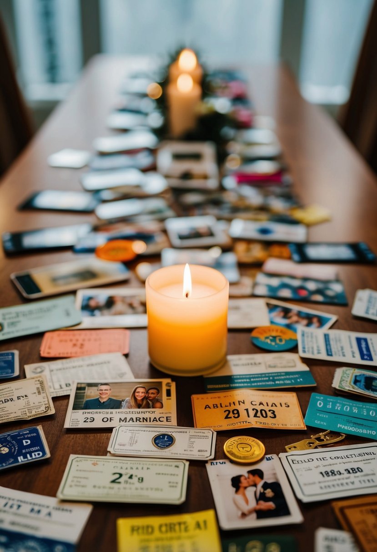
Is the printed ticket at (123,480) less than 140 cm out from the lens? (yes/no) Yes
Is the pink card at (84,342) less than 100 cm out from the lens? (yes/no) Yes
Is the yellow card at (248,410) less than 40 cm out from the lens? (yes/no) No
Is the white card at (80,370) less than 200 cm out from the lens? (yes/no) Yes
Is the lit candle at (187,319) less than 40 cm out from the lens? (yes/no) No
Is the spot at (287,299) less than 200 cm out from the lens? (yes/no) Yes
